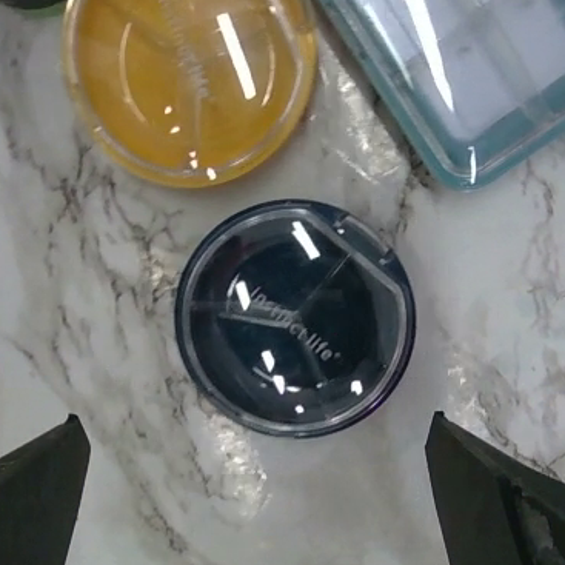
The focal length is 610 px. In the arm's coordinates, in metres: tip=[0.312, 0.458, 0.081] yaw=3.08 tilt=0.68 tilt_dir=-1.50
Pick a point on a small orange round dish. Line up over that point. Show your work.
Small orange round dish: at (188, 73)
Spot straight below the gripper: (275, 389)
Offset right in the image ≈ -0.025 m
Offset up in the image ≈ 0.096 m
Image right, in the arm's axes = (cos(yaw), sin(yaw)) = (cos(3.08), sin(3.08)) = (-0.998, 0.062)
Image up, in the arm's axes = (-sin(yaw), cos(yaw)) = (-0.062, -0.998)
Move = offset right * image right + offset up * image up = -0.025 * (-0.998, 0.062) + 0.096 * (-0.062, -0.998) = (0.019, -0.097) m
New position = tip + move = (0.312, 0.458) + (0.019, -0.097) = (0.331, 0.361) m
Distance to move = sqrt(0.019^2 + (-0.097)^2) = 0.099 m
Already lined up (within 0.02 m)? 0.099 >= 0.02, so no
